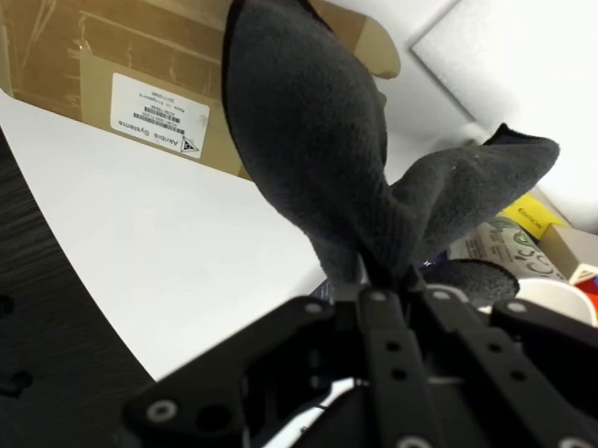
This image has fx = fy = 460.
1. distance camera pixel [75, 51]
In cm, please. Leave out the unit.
34.0
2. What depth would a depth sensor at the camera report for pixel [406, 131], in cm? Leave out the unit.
39.5
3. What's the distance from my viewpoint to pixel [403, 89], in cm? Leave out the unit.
37.8
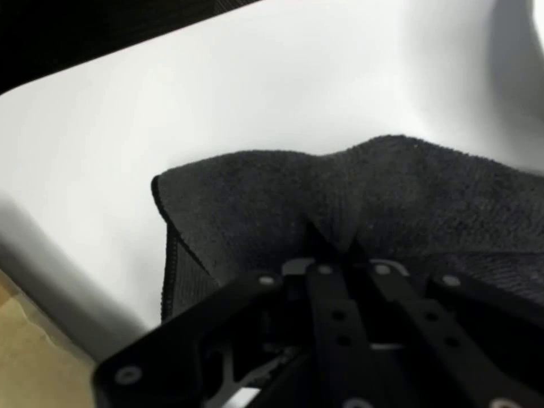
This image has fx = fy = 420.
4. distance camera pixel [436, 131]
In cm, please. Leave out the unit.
19.6
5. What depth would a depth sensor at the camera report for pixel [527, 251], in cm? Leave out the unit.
16.5
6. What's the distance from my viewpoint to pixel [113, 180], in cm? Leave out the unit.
23.6
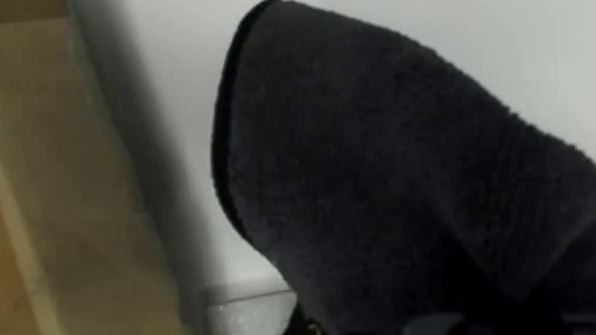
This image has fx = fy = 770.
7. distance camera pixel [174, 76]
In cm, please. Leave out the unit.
31.0
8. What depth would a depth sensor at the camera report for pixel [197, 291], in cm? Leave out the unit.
29.7
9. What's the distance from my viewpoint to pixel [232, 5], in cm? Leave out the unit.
31.1
